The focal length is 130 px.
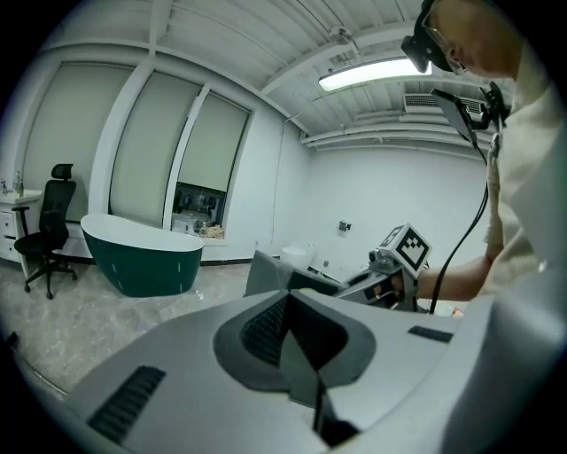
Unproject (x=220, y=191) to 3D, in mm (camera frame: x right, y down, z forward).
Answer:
(-1022, -533, 1911)

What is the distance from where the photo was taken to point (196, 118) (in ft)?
4.351

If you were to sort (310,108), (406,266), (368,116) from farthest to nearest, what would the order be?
(310,108)
(368,116)
(406,266)

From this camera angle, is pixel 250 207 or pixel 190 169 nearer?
pixel 190 169

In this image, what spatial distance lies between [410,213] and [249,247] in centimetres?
257.8

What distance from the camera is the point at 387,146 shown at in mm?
1628

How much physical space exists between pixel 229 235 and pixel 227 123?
5.698 ft

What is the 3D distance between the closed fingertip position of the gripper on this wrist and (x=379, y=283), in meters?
0.155

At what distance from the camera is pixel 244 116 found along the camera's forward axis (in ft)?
5.791

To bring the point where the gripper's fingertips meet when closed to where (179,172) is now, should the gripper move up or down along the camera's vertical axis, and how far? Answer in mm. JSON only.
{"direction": "up", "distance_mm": 775}

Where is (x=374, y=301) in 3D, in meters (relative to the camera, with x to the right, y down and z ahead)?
(0.140, 0.120, 0.174)

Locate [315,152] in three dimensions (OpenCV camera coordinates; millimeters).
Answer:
(633, -1583, 2635)

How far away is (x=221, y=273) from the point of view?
5.722ft

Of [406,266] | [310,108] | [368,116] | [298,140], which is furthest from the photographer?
[298,140]

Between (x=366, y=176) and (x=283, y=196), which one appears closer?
(x=366, y=176)

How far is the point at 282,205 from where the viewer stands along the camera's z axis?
251.8 centimetres

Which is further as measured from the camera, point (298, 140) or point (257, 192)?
point (298, 140)

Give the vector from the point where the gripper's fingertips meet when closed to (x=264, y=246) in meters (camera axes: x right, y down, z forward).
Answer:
(-0.419, 0.333, 2.364)

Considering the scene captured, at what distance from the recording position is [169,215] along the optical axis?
1362 mm

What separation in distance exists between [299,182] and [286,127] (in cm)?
109.8

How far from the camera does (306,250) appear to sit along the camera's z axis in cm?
228.7

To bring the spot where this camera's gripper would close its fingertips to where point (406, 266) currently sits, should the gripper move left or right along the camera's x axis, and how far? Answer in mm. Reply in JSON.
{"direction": "right", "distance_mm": 169}

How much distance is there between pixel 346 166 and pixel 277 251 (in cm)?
210.8

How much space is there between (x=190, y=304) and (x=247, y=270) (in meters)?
1.054

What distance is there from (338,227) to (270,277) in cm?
220.4

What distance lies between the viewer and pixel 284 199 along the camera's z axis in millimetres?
2528

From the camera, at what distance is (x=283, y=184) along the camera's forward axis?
2434mm
